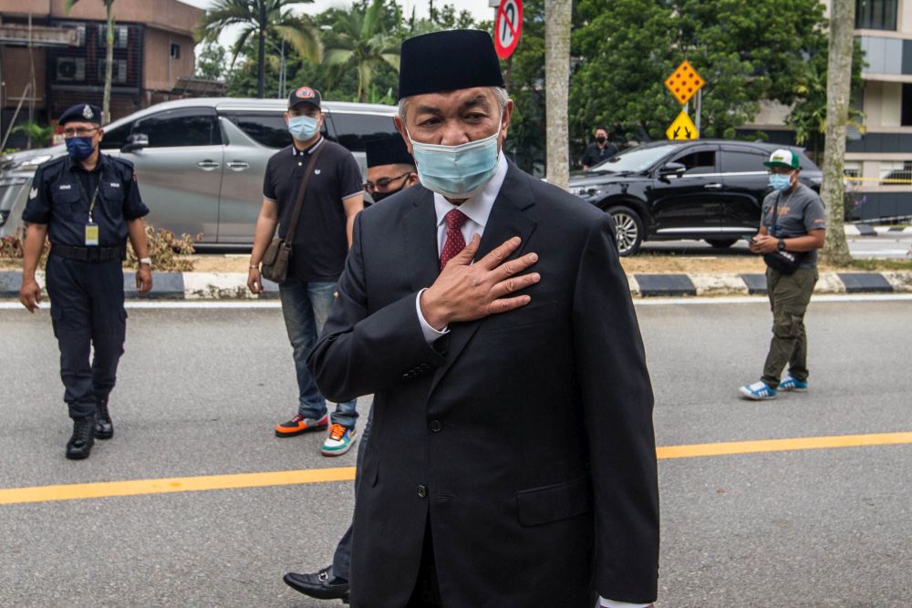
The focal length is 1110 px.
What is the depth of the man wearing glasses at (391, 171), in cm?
505.5
